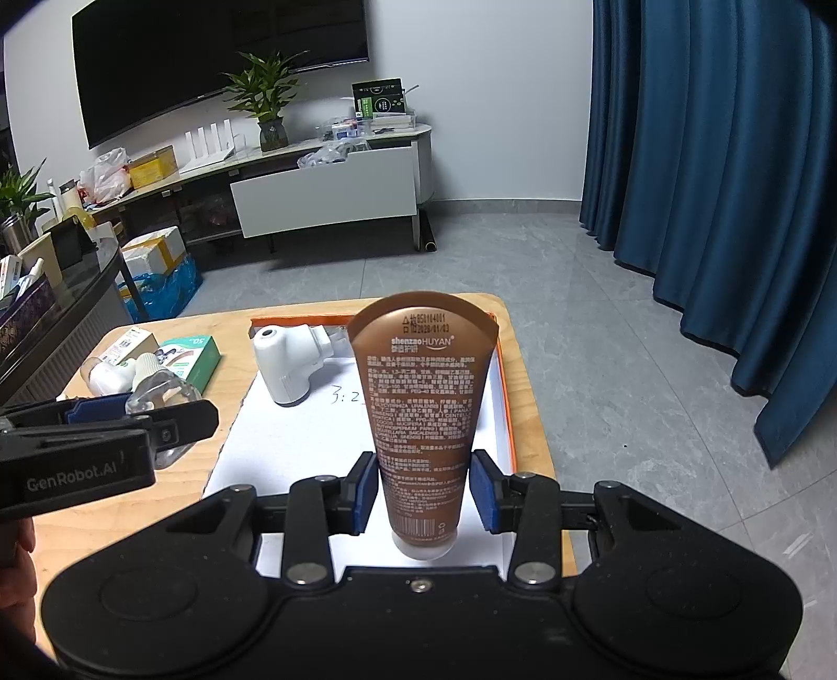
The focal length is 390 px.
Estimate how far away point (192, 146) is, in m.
1.242
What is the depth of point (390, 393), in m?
0.121
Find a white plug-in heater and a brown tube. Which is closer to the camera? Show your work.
White plug-in heater: at (287, 360), depth ≈ 29.8 cm
Brown tube: at (423, 397), depth ≈ 12.1 cm
Comparison: 12.1 < 29.8
Answer: brown tube
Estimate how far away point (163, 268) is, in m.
1.109
